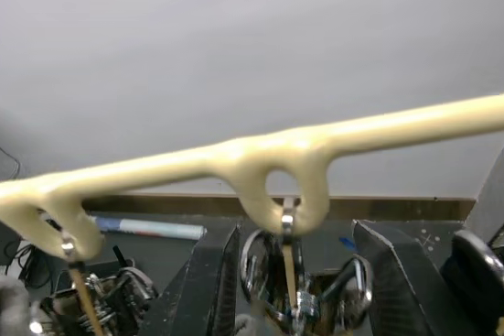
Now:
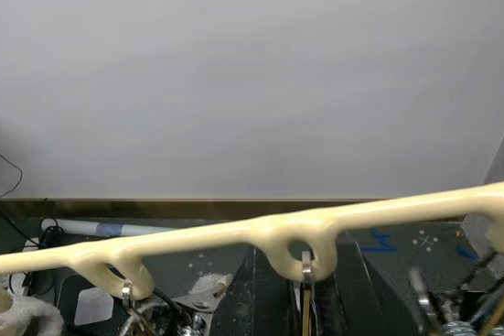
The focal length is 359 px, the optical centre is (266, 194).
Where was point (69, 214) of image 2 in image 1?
hidden
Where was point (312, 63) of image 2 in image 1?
[314, 56]
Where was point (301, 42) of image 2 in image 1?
[303, 34]
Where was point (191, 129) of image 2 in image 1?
[191, 122]
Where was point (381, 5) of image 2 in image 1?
out of view
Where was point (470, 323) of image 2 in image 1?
moved
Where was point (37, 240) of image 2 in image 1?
hidden
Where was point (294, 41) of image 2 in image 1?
[296, 33]
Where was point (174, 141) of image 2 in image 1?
[173, 134]
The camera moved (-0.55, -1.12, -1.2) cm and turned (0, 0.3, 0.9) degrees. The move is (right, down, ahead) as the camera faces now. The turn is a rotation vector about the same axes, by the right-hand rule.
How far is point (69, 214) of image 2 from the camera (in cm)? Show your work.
Match in image 1: hidden, so can't triangulate
Estimated depth ≈ 119.8 cm
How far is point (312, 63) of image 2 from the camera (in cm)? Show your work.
Match in image 1: (314, 56)
Lens distortion: small
Without the rotation = (314, 56) rotated by (0, -0.3, -0.9) degrees = (310, 55)
Disparity in y = 55 - 63 = -8 px, too small to triangulate
Estimated depth ≈ 71.3 cm
